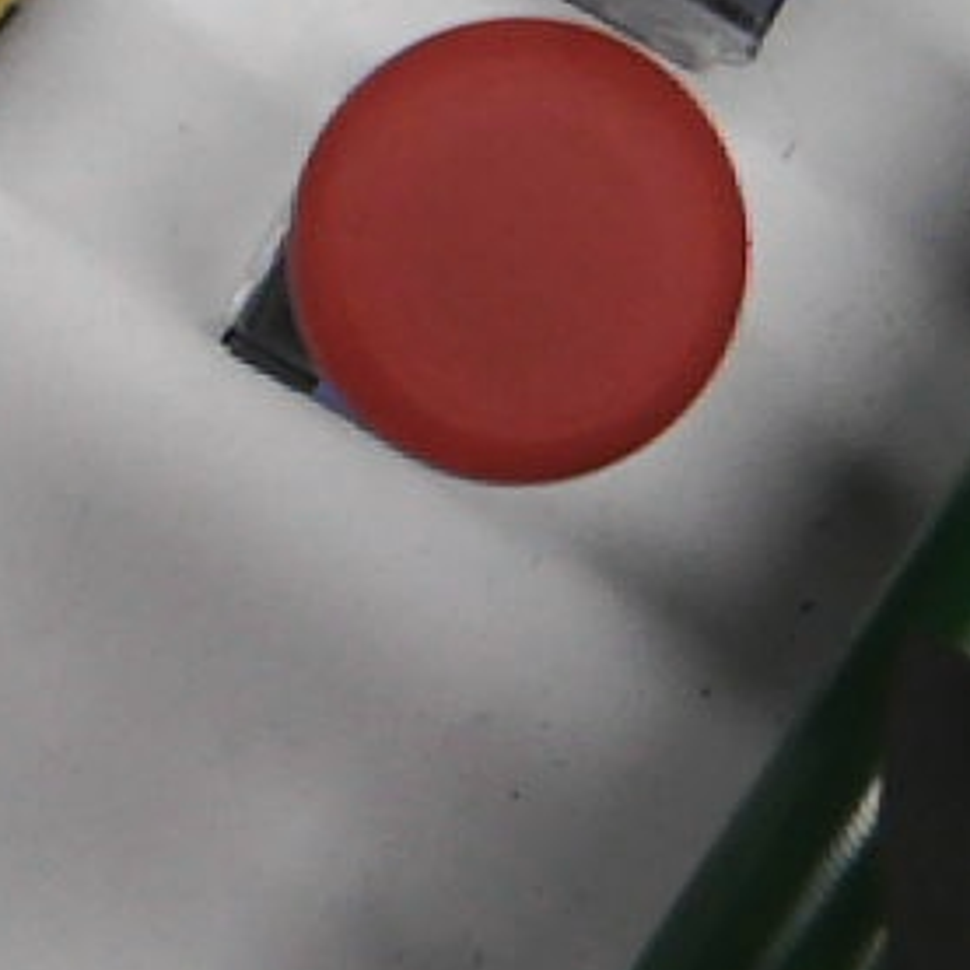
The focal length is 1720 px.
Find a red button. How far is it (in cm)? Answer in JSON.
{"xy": [520, 236], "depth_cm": 14.0}
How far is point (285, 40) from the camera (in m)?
0.212
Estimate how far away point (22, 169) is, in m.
0.209
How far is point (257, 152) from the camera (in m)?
0.212
